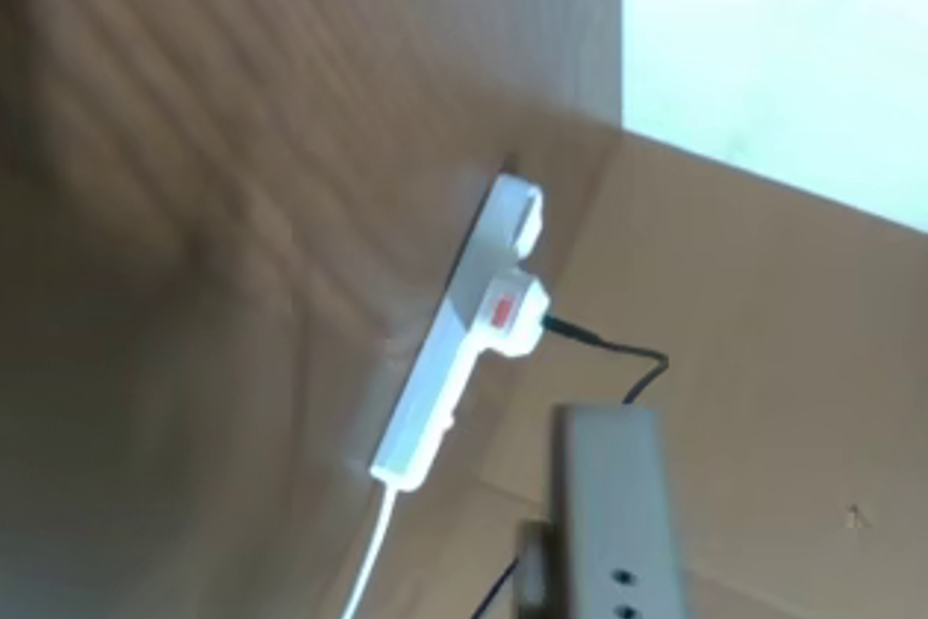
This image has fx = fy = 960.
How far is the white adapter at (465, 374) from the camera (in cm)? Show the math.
True span ~ 20.4 cm
Edges: (418, 487), (541, 197)
Apparent span = sqrt((541 - 418)**2 + (487 - 197)**2) = 315 px
Distance from the camera = focal length * true span / apparent span = 960 * 20.4 / 315 = 62.2 cm
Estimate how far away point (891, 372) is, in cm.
95.1
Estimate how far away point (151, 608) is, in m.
0.368
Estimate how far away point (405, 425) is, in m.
0.591
